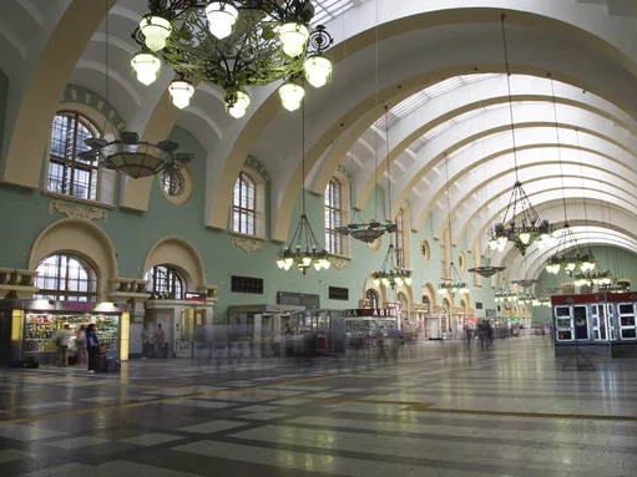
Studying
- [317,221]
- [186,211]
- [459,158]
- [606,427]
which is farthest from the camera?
[459,158]

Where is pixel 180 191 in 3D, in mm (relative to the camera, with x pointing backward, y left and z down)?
(-22447, 5608, -1926)

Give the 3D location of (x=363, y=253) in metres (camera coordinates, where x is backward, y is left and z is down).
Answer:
(-32.45, -2.68, 0.89)

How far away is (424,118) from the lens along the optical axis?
2611cm

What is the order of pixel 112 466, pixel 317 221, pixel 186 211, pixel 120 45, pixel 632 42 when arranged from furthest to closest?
pixel 317 221 → pixel 186 211 → pixel 120 45 → pixel 632 42 → pixel 112 466

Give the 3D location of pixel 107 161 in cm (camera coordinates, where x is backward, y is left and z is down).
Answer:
(-1172, 444, -163)

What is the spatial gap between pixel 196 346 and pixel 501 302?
41.4 m

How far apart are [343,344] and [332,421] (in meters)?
13.0

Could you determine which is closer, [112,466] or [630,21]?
[112,466]

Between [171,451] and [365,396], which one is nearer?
[171,451]

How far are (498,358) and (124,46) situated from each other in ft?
51.8

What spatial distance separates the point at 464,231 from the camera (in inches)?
1672

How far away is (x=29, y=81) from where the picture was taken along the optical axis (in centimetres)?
1611

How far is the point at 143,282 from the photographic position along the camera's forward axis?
788 inches

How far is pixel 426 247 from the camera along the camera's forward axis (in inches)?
1537

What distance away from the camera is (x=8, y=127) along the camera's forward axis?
16.6m

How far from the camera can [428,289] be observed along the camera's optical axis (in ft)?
128

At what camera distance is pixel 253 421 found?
20.5 ft

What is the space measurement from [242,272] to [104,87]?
9416 mm

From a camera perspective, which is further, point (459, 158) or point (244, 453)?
point (459, 158)

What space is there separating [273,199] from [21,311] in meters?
12.9

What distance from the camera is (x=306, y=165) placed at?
2540 cm

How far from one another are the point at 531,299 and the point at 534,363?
3323 centimetres
